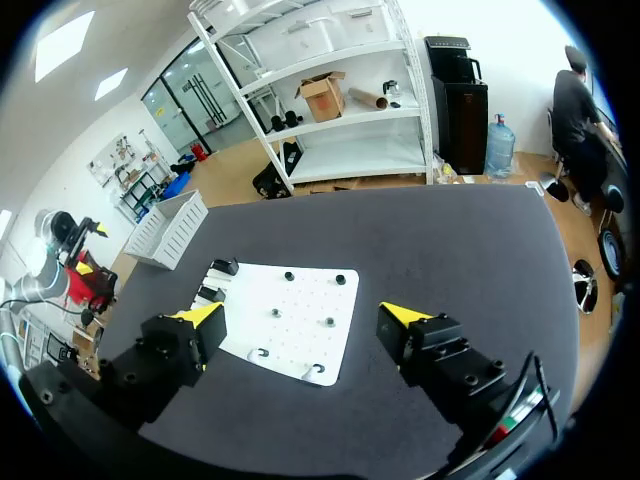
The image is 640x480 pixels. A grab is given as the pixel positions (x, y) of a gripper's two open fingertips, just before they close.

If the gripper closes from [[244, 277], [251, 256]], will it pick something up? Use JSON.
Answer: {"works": false, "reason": "misses"}

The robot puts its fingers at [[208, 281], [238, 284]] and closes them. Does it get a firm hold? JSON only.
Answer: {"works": false, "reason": "misses"}

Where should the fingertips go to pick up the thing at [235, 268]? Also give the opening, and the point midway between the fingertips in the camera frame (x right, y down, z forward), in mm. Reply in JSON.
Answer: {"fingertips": [[213, 269], [243, 270]], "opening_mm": 82, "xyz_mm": [-151, 70, 374]}

